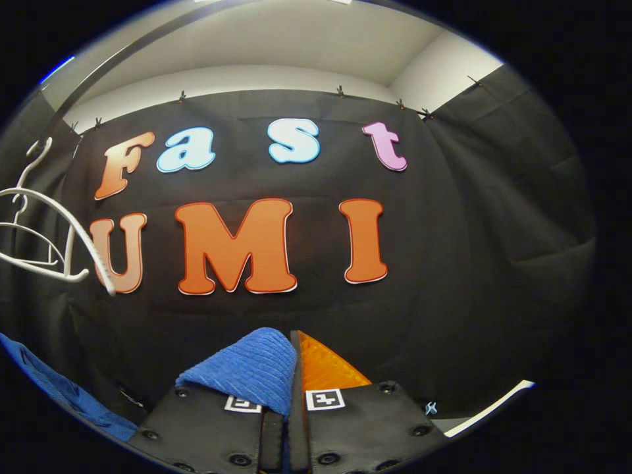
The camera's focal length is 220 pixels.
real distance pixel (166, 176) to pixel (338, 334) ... 84.4 centimeters
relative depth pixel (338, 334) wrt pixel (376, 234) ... -9.5 centimeters
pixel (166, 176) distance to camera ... 57.1 centimeters
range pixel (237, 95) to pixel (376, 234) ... 92.9 centimeters
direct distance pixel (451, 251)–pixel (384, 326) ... 46.2 centimeters
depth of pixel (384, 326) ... 64.2 centimeters
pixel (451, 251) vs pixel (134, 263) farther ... Pixel (451, 251)
